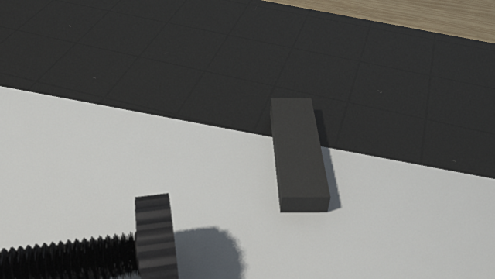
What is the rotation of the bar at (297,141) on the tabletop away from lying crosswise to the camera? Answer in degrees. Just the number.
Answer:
88
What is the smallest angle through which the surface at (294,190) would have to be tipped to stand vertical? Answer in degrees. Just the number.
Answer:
90
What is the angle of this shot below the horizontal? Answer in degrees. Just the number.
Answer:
42
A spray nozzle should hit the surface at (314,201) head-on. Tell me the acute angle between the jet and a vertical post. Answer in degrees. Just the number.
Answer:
90
